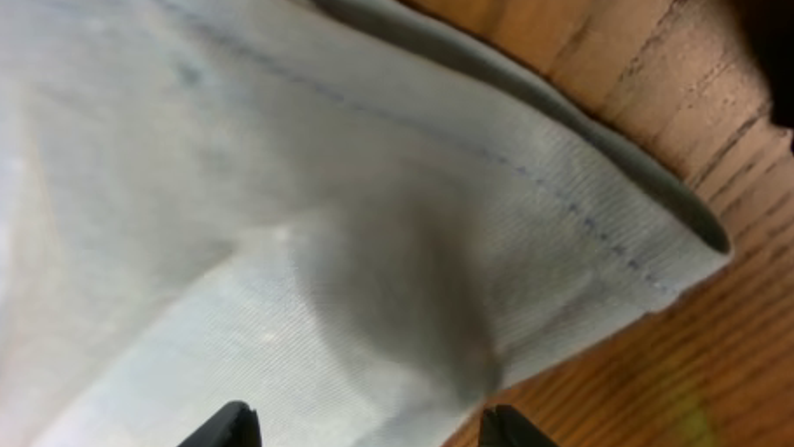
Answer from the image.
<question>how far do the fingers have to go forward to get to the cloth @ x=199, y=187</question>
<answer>2.7 cm</answer>
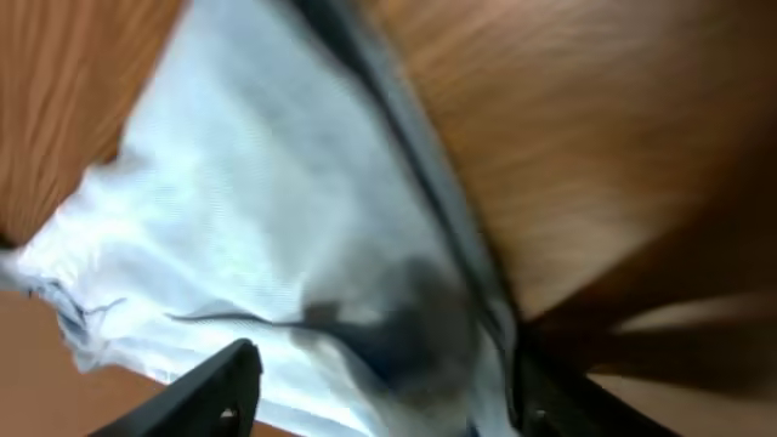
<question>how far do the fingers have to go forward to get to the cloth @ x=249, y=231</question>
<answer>3.5 cm</answer>
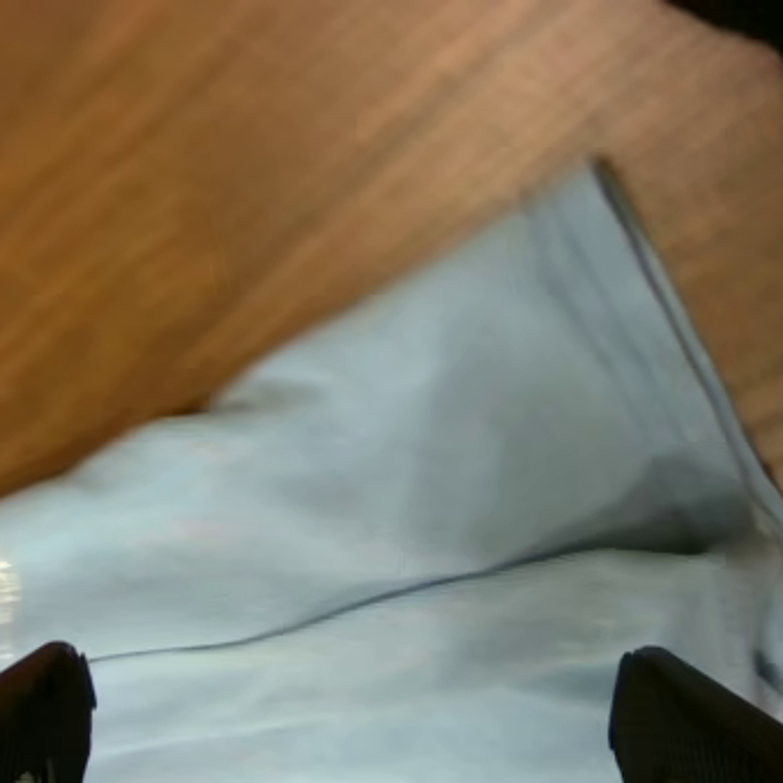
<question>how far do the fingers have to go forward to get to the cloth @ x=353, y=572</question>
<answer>11.3 cm</answer>
